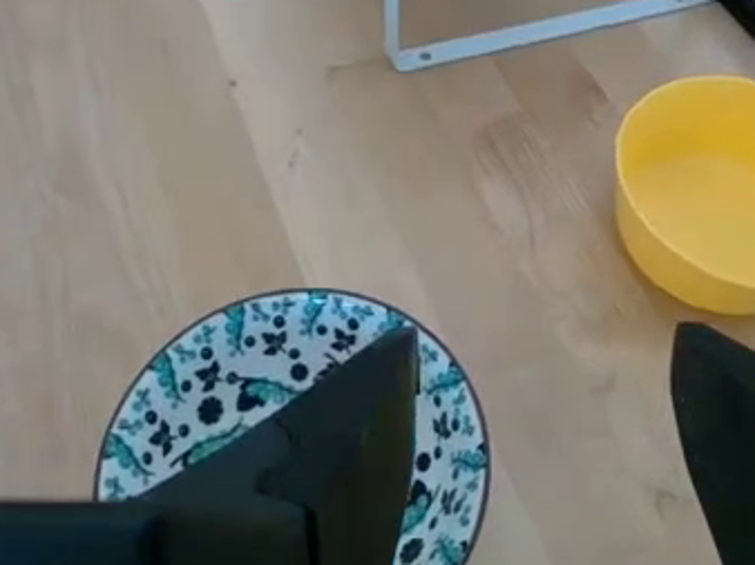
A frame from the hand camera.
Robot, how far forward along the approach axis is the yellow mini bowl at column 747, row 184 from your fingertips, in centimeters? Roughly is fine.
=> Close to 26 cm.
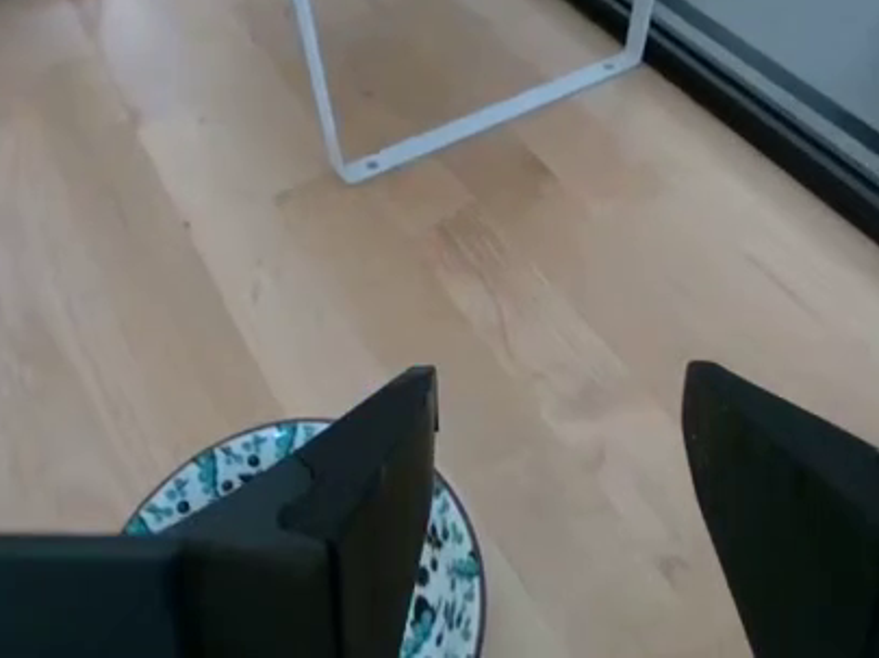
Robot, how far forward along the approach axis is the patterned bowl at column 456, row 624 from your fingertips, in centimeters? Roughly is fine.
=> Close to 7 cm.
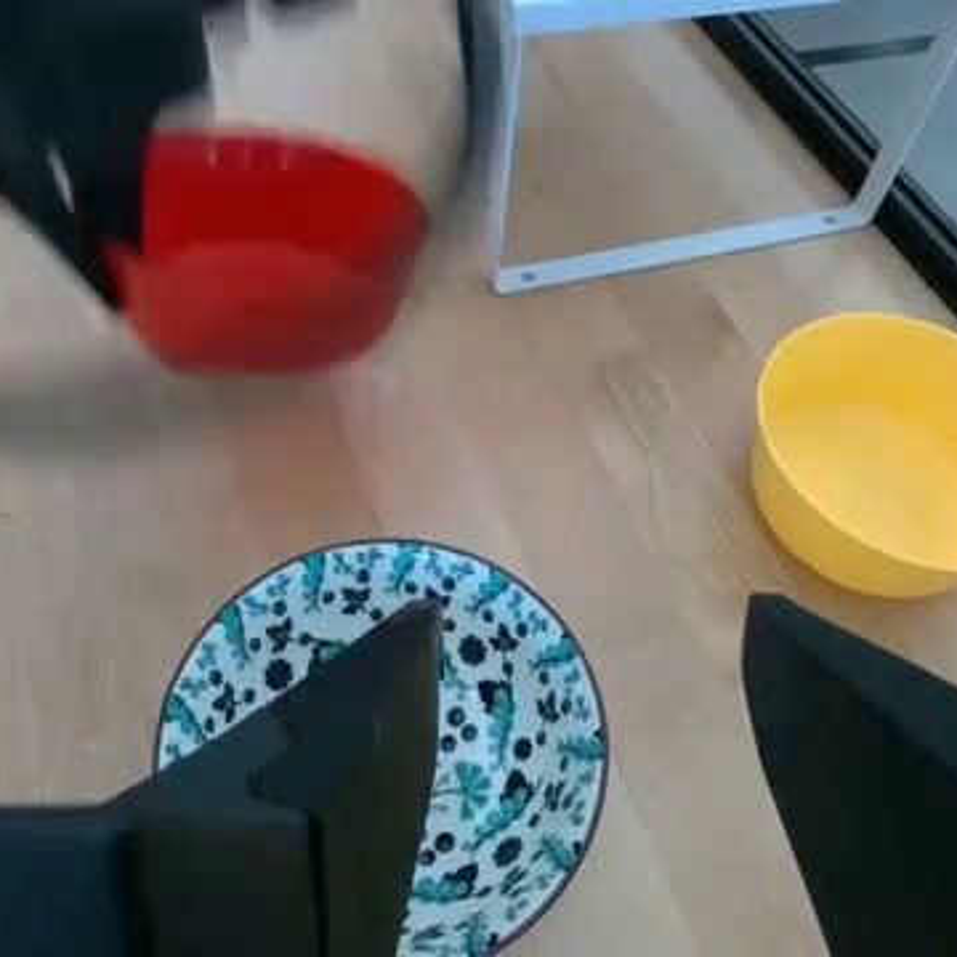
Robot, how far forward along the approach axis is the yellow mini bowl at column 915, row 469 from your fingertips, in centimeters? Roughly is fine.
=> Close to 25 cm.
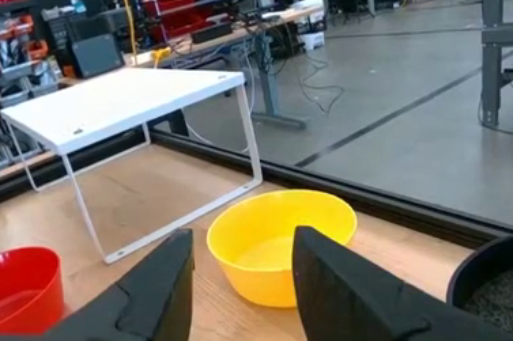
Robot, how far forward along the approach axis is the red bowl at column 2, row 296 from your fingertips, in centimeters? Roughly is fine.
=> Close to 26 cm.
